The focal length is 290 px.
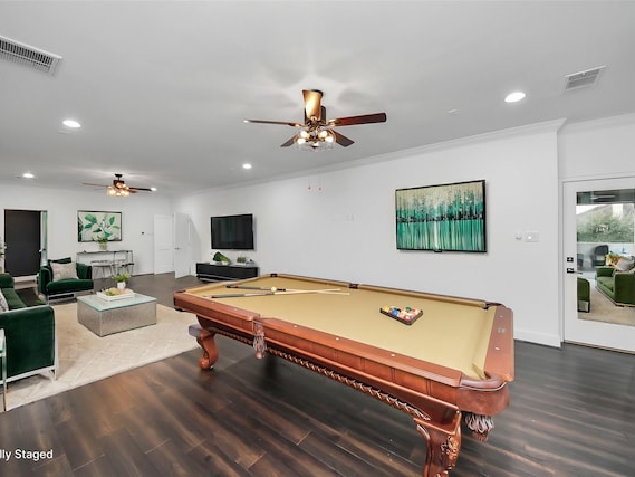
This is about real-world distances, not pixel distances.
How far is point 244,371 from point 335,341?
1.69 metres

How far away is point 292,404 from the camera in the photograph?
7.67 ft

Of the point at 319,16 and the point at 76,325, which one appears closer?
the point at 319,16

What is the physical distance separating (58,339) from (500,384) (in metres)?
4.74

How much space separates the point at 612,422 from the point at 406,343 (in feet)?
6.08

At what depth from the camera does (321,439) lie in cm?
195

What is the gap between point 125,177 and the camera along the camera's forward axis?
6.21m

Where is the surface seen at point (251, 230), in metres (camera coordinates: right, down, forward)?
(-1.62, -0.19, 7.03)

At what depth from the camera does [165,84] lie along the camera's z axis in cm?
239

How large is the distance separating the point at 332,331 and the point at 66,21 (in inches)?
95.2

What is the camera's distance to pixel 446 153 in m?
4.18

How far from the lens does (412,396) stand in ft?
4.53

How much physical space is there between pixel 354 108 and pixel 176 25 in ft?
5.62

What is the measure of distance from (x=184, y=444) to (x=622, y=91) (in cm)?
460

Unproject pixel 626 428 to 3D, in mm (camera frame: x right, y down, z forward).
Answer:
(2145, 1321, 2094)

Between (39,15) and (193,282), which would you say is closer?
(39,15)

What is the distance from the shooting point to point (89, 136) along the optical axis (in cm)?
359

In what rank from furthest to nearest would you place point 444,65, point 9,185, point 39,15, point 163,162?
point 9,185
point 163,162
point 444,65
point 39,15

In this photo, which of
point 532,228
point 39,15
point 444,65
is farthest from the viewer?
point 532,228

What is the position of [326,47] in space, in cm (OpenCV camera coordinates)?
(6, -128, 195)

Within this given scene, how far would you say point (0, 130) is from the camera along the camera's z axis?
329 centimetres

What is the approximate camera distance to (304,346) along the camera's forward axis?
67.9 inches
